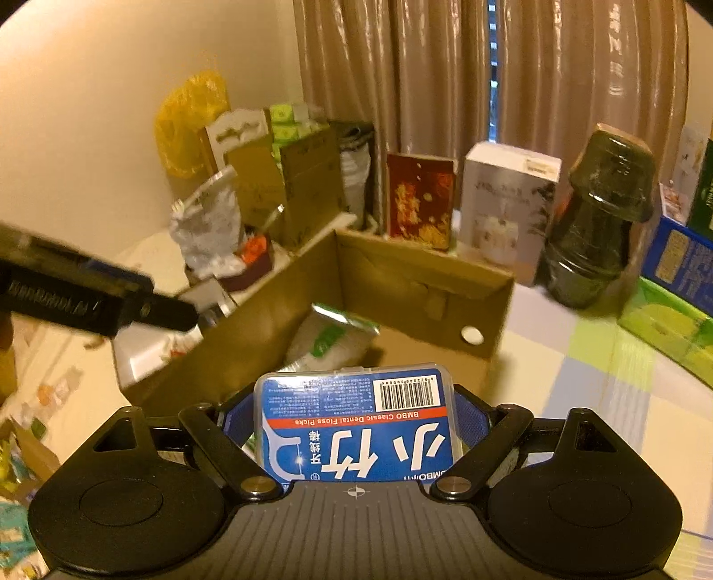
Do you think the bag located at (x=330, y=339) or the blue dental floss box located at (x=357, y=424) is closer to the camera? The blue dental floss box.
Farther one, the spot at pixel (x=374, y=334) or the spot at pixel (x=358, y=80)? The spot at pixel (x=358, y=80).
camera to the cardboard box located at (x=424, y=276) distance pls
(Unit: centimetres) 34.7 cm.
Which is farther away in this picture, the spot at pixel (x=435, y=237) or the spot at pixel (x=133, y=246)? The spot at pixel (x=133, y=246).
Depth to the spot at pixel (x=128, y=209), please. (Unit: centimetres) 121.9 cm.
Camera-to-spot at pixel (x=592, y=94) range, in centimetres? 84.5 cm.
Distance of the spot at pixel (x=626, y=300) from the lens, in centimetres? 37.9 cm.
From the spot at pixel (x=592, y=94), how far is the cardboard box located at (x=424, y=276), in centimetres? 127.1 cm.
